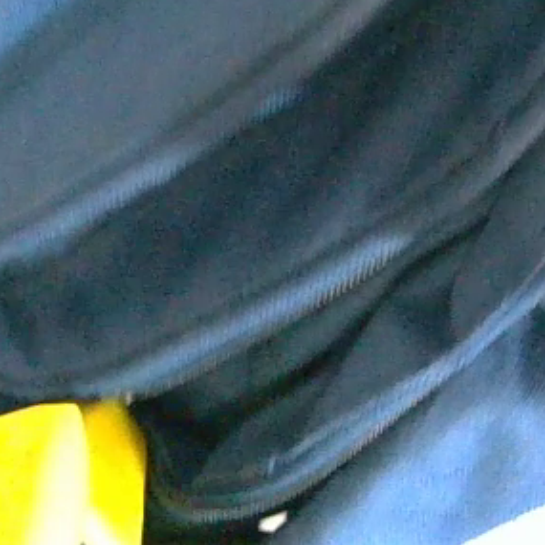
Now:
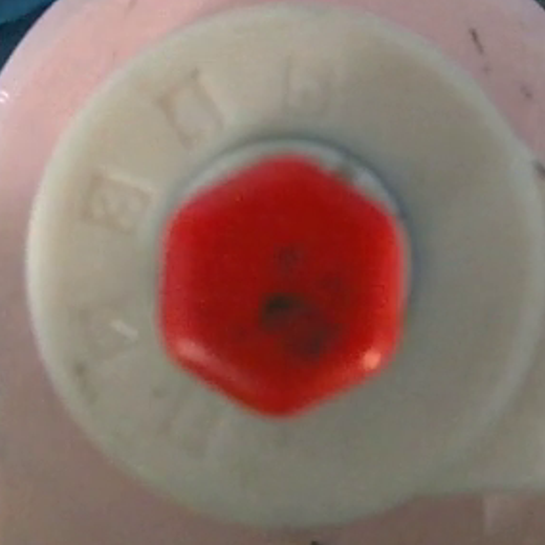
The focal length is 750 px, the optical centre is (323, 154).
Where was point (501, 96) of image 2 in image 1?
out of view
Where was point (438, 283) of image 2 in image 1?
out of view
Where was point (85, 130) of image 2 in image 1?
out of view
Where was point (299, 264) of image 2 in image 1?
out of view
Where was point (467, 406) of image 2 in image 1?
out of view
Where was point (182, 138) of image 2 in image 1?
out of view
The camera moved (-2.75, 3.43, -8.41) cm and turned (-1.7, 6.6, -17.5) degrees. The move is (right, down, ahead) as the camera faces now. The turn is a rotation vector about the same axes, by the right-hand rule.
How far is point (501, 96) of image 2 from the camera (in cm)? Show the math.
Match in image 1: out of view, so can't triangulate
Depth by eye ~ 6.1 cm
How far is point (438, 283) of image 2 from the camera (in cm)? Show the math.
Match in image 1: out of view, so can't triangulate
Depth by eye ~ 5.3 cm
